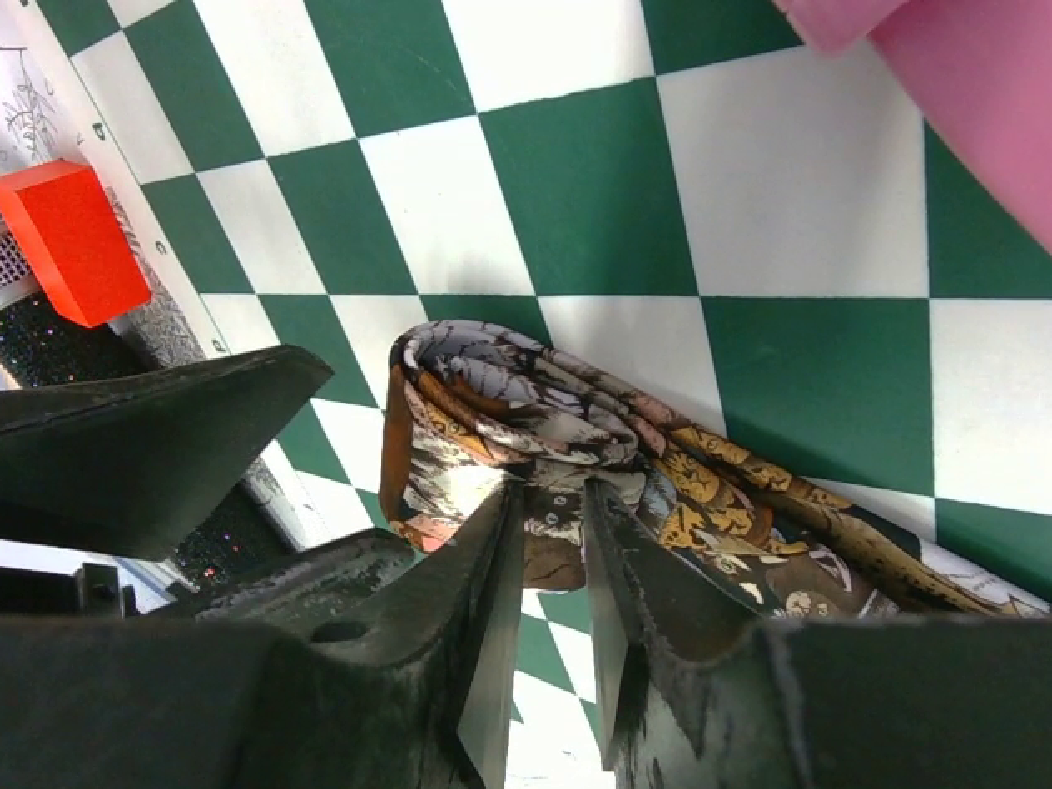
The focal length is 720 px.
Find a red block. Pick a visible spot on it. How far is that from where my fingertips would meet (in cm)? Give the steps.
Where the fingertips would meet: at (554, 496), depth ≈ 14.9 cm
Red block: at (54, 203), depth ≈ 23.2 cm
Forward = object depth - fingertip depth = 23.2 - 14.9 = 8.3 cm
Right of the fingertips ≈ -16.3 cm
Down from the fingertips ≈ -8.5 cm
Total distance = √(forward² + right² + down²) = √(8.3² + (-16.3)² + (-8.5)²) = 20.2 cm
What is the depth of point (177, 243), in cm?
22.9
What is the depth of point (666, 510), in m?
0.145
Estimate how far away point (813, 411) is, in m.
0.126
